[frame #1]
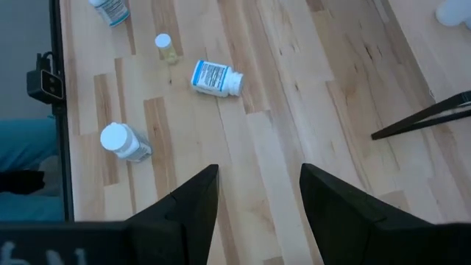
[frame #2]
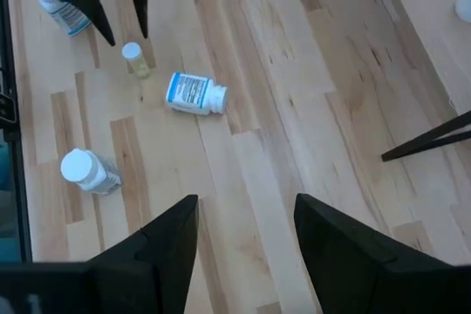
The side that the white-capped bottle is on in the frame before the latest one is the left.
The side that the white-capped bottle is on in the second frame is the left.
